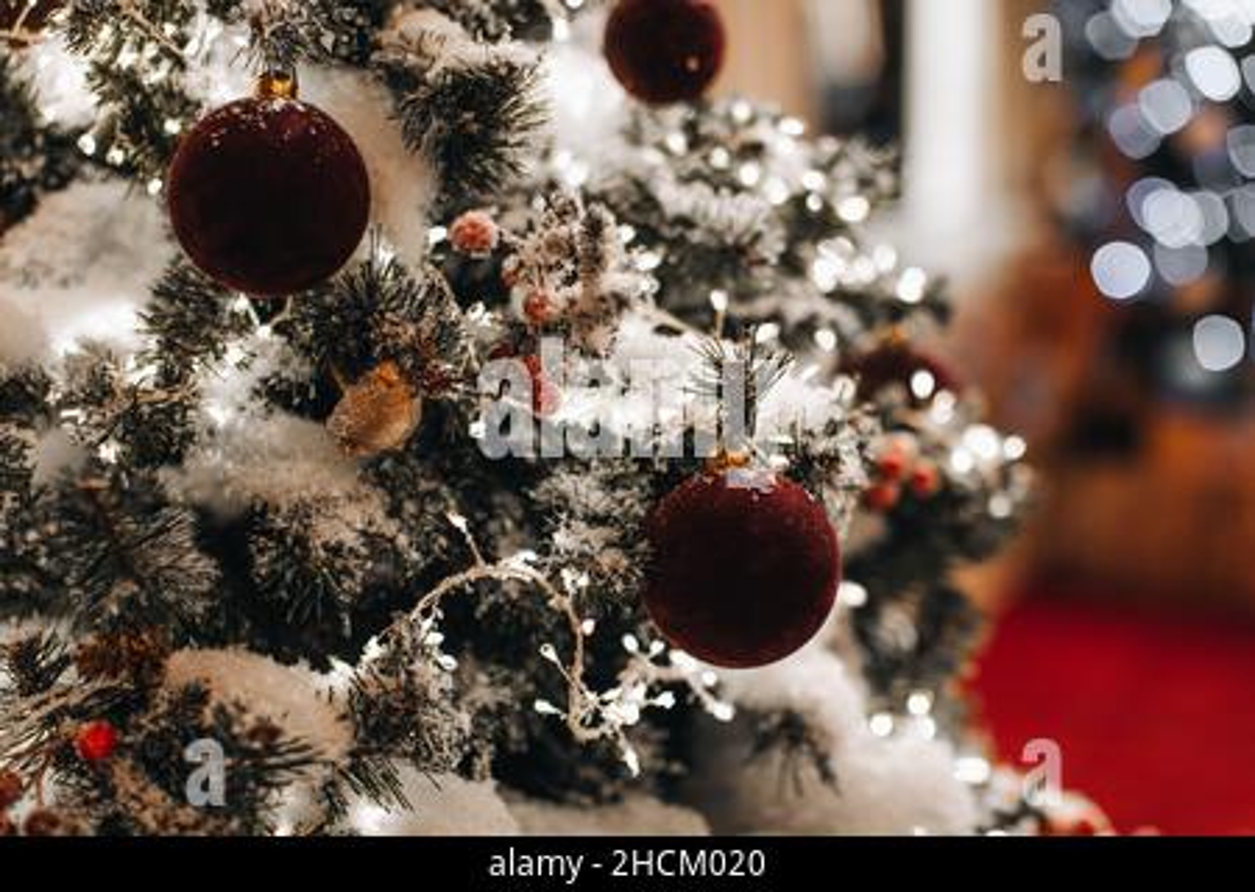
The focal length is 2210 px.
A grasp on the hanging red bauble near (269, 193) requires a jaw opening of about 77 mm.
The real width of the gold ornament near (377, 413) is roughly 33 mm.
